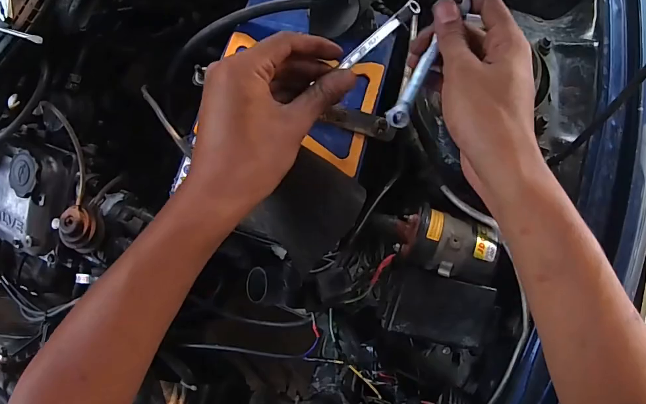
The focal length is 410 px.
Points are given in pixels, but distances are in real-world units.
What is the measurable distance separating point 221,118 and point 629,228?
1.257 feet

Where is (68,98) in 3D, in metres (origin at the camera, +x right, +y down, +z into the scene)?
(-0.326, -0.124, 0.430)

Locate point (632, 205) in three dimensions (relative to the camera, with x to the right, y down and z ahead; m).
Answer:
(0.307, 0.011, 0.317)

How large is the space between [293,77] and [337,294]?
0.634ft

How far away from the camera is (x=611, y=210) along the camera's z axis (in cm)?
33.1

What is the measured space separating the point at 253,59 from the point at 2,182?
0.445m

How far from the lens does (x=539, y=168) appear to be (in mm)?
217

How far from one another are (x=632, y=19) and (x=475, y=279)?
0.349 m

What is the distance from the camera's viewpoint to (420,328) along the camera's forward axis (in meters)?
0.383

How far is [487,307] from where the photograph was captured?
0.385 m

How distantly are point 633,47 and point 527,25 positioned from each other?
131 millimetres

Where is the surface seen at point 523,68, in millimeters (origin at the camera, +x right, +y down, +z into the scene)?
(133, -86, 234)

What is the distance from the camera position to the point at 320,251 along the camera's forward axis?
1.090 feet

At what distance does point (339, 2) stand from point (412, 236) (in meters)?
0.241

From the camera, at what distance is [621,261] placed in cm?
31.4

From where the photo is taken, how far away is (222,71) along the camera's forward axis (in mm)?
245

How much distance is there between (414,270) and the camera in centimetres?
38.9

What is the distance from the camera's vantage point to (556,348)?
0.743ft
